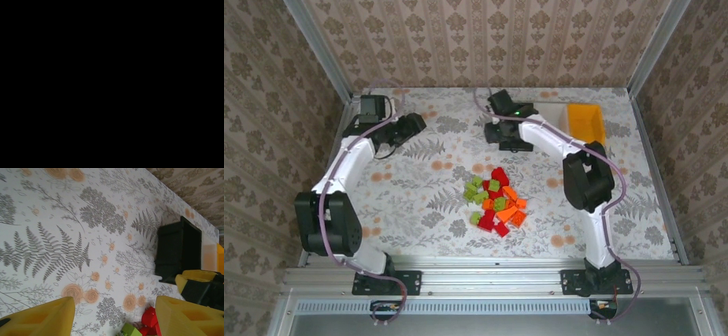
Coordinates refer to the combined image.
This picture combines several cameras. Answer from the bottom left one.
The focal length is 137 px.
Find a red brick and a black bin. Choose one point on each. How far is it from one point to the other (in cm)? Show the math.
Red brick: pixel (150, 317), depth ≈ 33.2 cm
Black bin: pixel (176, 250), depth ≈ 34.5 cm
Difference across the image ≈ 17.8 cm
Depth difference = 34.5 - 33.2 = 1.3 cm
Total distance = √(difference across the image² + depth difference²) = √(17.8² + 1.3²) = 17.8 cm
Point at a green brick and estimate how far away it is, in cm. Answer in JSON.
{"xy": [130, 330], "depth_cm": 29.3}
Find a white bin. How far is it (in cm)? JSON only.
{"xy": [209, 255], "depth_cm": 47.4}
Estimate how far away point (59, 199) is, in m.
0.253
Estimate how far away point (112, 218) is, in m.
0.322
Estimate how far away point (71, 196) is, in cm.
26.8
